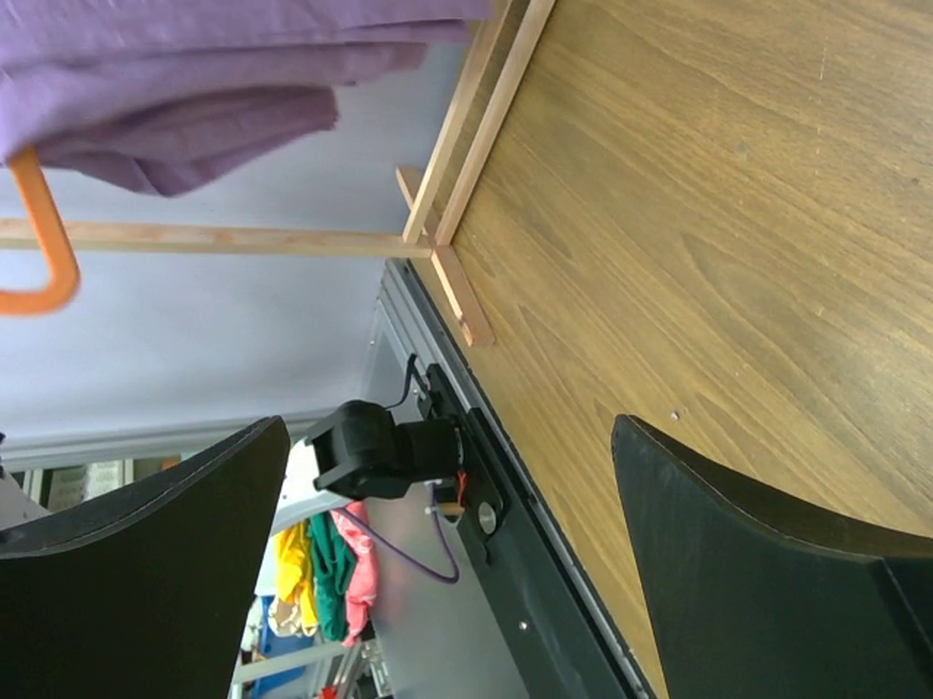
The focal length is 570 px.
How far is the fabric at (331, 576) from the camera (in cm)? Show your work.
True span ~ 5.9 cm
Edges: (313, 578), (351, 575)
Span in the image = sqrt((351 - 313)**2 + (578 - 575)**2) = 38 px
Distance from the camera = focal length * true span / span in the image = 570 * 5.9 / 38 = 88.5 cm
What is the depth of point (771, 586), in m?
0.070
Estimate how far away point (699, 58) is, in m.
0.327
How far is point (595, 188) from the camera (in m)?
0.410
